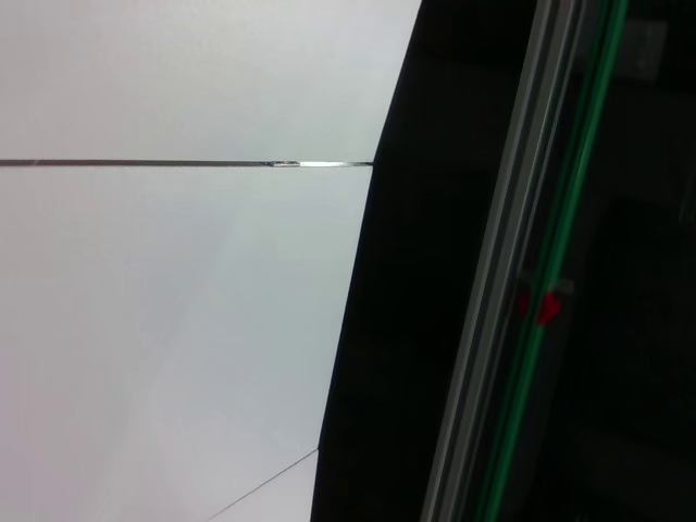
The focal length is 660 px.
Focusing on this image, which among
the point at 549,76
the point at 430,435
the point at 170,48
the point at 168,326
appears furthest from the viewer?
the point at 430,435

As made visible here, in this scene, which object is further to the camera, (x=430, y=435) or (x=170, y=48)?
(x=430, y=435)

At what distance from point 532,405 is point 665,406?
1.401ft

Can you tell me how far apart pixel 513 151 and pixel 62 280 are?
1880mm

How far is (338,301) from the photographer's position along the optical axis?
859 mm

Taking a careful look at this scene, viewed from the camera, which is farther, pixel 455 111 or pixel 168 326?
pixel 455 111

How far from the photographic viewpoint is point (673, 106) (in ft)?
6.942

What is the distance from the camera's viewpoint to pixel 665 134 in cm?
213.3

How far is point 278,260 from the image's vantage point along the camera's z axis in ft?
2.366

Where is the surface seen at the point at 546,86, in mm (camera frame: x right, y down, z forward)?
(652, -566, 2120)

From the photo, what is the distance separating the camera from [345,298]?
2.857 ft

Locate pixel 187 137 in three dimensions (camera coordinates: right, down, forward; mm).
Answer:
(-128, -107, 557)

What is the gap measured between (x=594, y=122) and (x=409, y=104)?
626 mm

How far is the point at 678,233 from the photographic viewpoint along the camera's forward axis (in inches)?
84.85

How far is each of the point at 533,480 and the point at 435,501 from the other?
1.240ft

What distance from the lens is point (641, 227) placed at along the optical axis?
2.194 meters

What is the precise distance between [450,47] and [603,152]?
2.032 ft

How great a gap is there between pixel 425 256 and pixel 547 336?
0.512 meters

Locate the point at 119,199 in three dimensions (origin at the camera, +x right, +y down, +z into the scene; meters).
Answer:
(-0.173, -0.051, 0.518)

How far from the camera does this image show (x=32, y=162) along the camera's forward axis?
1.472ft

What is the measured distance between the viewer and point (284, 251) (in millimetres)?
725

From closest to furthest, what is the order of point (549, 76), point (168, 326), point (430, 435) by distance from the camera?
point (168, 326) < point (549, 76) < point (430, 435)

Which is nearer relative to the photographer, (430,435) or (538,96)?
(538,96)
